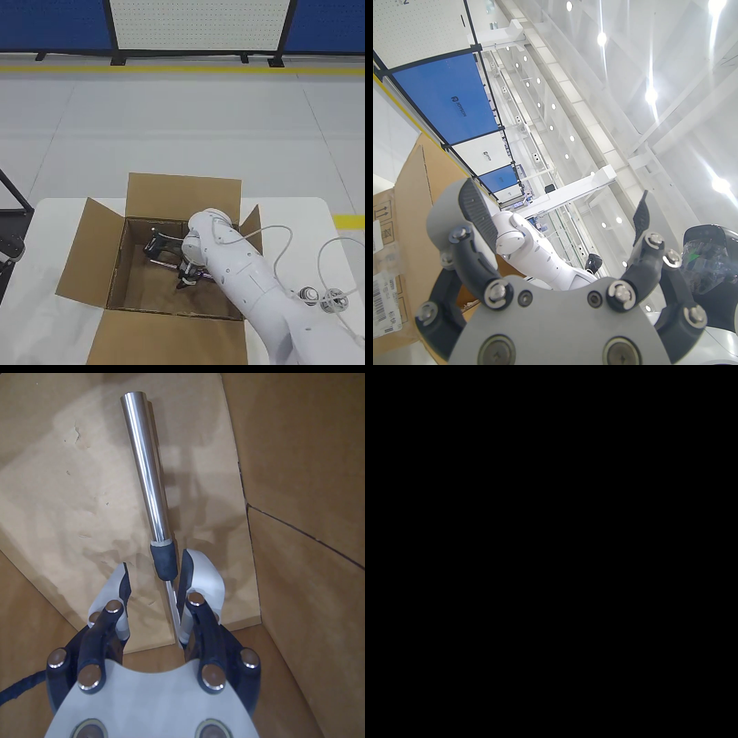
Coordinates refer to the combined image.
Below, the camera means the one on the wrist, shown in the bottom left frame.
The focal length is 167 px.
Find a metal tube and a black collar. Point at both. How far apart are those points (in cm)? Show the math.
Metal tube: at (148, 474), depth ≈ 10.9 cm
Black collar: at (163, 563), depth ≈ 13.9 cm
Difference in the image plane ≈ 6.3 cm
Depth difference = 13.9 − 10.9 = 3.0 cm
Distance = √(difference in the image plane² + depth difference²) = √(6.3² + 3.0²) = 7.0 cm
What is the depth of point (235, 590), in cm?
17.4
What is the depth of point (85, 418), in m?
0.106
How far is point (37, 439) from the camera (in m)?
0.112
